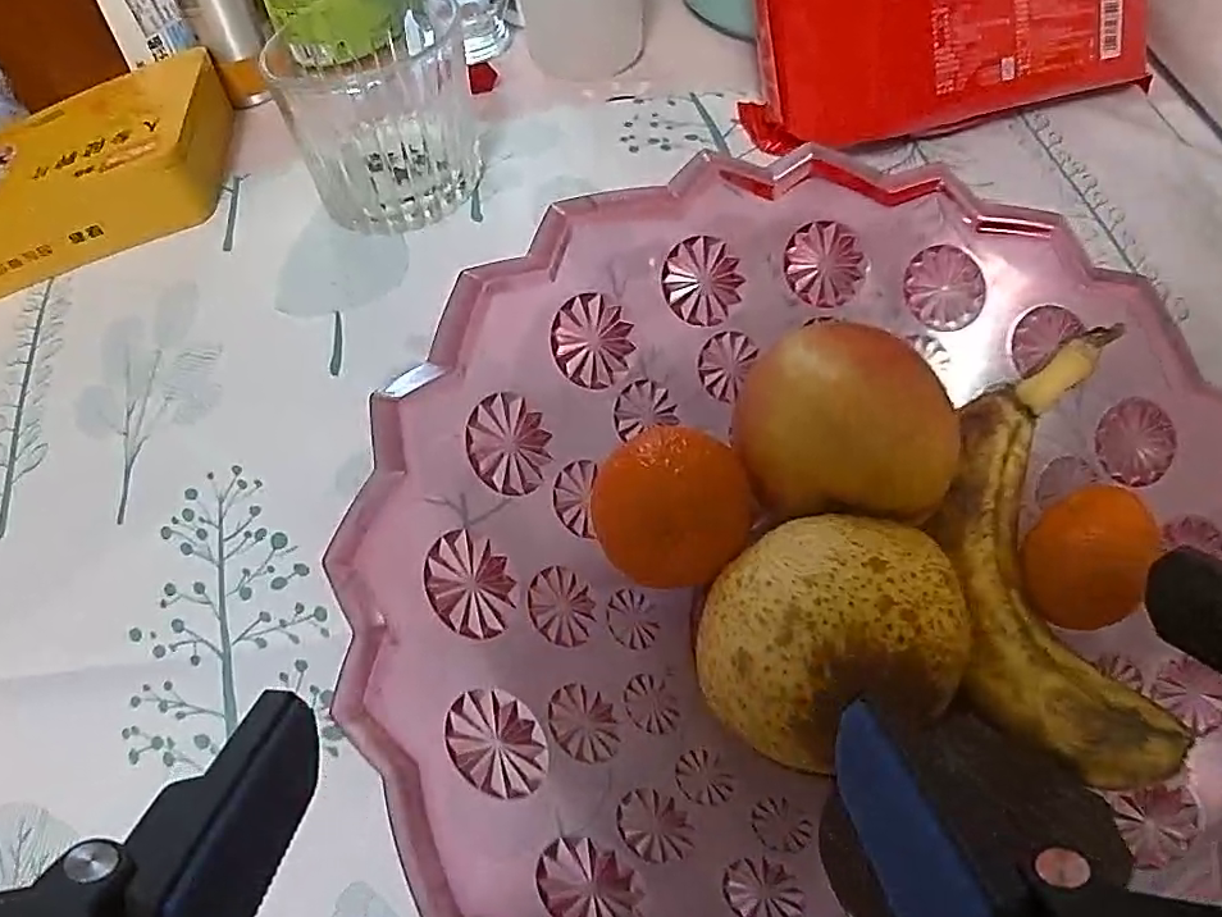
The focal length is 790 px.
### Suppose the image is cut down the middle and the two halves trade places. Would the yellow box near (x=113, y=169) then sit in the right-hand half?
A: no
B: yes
B

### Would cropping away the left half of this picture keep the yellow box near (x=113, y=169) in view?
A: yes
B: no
B

